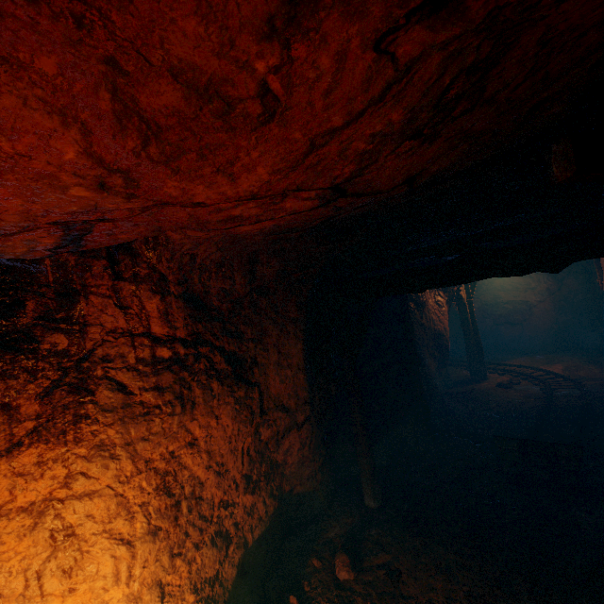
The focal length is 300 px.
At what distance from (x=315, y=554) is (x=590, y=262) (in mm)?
15370

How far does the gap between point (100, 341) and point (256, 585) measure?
3.84m

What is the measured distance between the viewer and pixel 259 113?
3.91ft

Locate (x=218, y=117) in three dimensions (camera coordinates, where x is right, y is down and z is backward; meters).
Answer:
(-0.33, -0.73, -1.19)

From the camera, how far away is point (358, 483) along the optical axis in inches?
243

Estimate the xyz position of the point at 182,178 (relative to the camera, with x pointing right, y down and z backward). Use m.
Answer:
(-0.66, -0.68, -1.67)

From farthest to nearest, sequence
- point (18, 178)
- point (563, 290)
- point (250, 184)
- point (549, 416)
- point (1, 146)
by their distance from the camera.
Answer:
point (563, 290)
point (549, 416)
point (250, 184)
point (18, 178)
point (1, 146)

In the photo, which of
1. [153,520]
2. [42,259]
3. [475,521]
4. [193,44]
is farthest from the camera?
[475,521]

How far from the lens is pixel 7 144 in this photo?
110 cm

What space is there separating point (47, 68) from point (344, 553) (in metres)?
5.68

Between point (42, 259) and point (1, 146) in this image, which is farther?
point (42, 259)

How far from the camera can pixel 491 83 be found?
4.08 feet

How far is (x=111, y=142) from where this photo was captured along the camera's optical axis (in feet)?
4.16

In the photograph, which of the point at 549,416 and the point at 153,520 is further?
the point at 549,416

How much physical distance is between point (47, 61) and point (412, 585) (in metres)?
5.73

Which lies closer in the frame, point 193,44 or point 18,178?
point 193,44

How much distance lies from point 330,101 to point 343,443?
20.8ft

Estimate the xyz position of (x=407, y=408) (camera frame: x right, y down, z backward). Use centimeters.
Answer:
(250, 252, -718)

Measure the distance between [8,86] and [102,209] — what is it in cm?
102

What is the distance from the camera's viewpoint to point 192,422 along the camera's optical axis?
11.9 ft

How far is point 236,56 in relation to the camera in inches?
35.8

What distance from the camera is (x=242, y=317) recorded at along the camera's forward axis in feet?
14.1

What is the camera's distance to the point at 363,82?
109 centimetres
